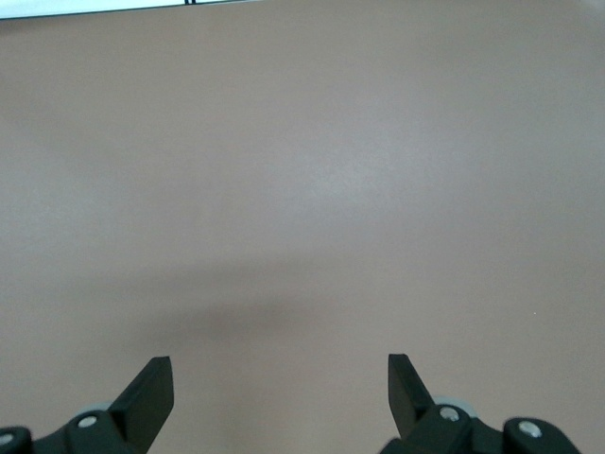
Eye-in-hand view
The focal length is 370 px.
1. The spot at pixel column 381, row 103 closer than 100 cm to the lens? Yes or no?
Yes.
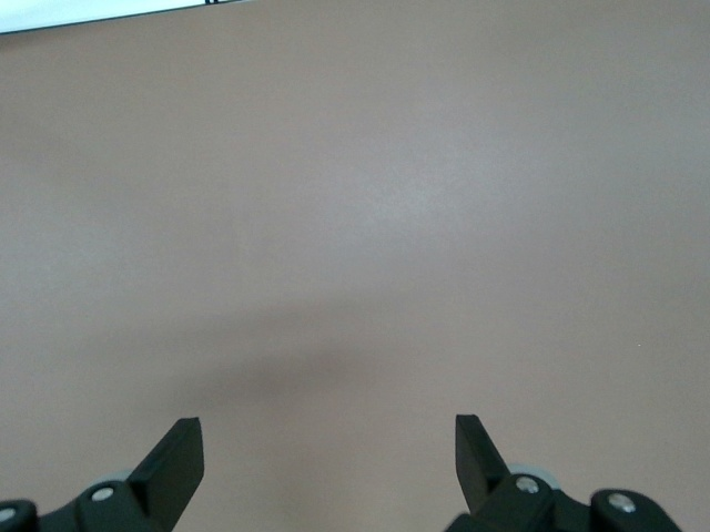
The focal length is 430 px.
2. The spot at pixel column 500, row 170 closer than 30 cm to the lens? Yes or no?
No.
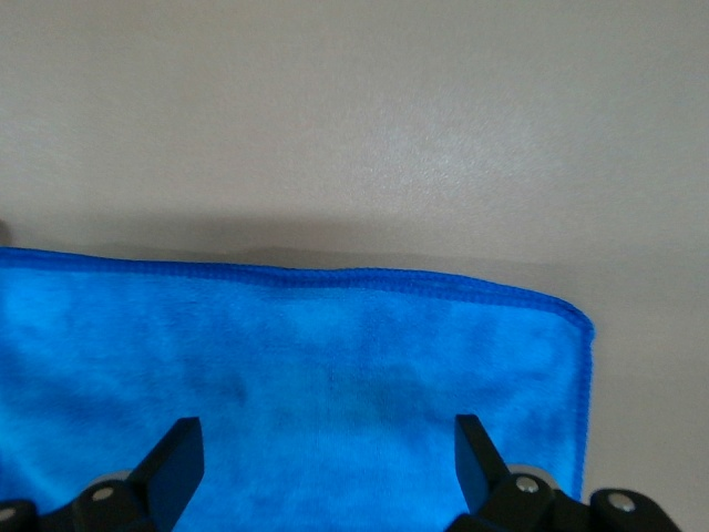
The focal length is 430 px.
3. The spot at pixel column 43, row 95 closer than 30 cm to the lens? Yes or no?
Yes.
